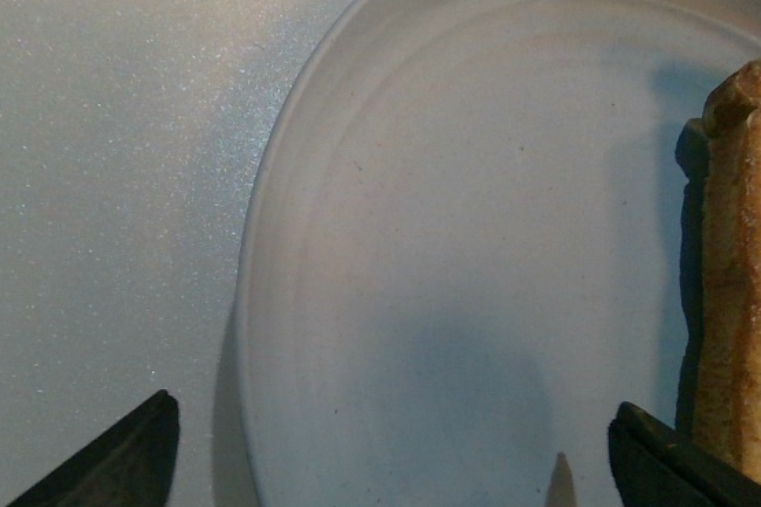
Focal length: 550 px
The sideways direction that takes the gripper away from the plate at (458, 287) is left.
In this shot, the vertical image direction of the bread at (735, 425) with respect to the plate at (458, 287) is down.
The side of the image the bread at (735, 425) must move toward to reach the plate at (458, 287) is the left.
